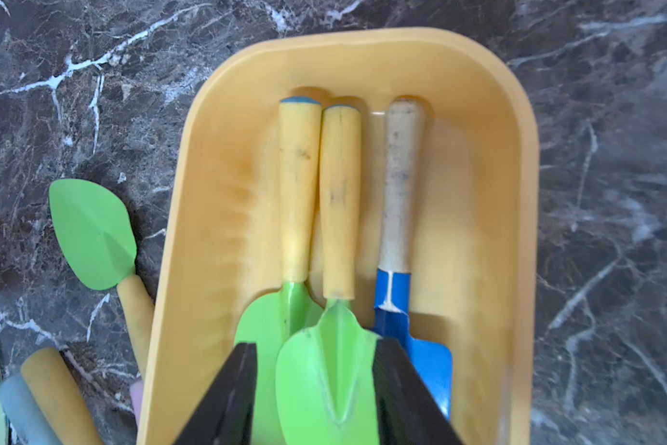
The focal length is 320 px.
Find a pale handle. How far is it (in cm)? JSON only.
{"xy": [406, 112], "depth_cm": 17.7}
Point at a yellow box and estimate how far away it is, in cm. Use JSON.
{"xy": [474, 249], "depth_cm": 17.1}
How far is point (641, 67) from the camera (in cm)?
16.3
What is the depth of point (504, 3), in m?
0.190
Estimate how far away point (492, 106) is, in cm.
13.8
